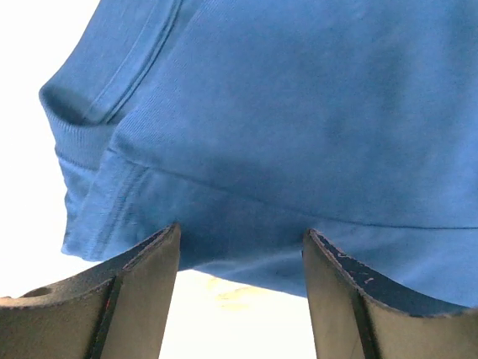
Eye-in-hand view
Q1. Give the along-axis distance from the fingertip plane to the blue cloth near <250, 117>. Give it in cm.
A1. 3.2

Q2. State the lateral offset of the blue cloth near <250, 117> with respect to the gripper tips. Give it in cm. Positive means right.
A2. 0.4

